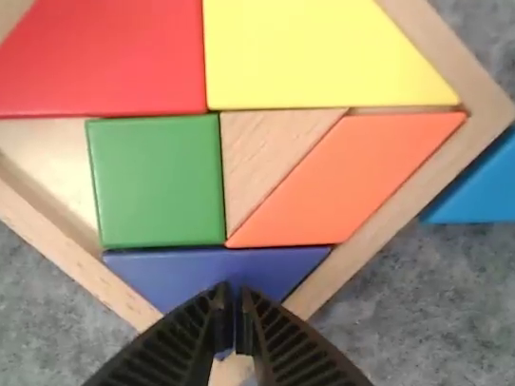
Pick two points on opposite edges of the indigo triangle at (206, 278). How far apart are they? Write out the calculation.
True size ~ 5.2 cm
Endpoints: (127, 282), (309, 273)
Apparent size = sqrt((309 - 127)**2 + (282 - 273)**2) = 182 px
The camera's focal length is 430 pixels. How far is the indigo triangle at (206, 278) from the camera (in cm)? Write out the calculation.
Distance = focal length * true size / apparent size = 430 * 5.2 / 182 = 12.3 cm
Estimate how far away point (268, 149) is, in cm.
11.6
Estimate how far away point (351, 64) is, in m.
0.112
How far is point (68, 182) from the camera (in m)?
0.126
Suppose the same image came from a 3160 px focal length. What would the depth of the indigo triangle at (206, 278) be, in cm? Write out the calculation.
Distance = focal length * true size / apparent size = 3160 * 5.2 / 182 = 90.3 cm
